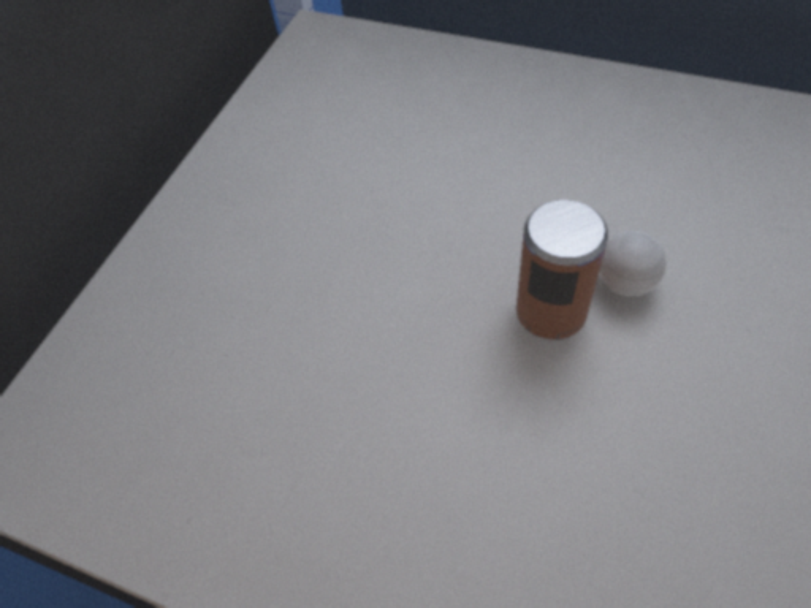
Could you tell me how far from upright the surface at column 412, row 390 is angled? approx. 90°
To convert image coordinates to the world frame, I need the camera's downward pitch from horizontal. approx. 56°
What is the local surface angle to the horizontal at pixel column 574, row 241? approx. 0°
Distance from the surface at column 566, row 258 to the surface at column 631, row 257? approx. 4 in
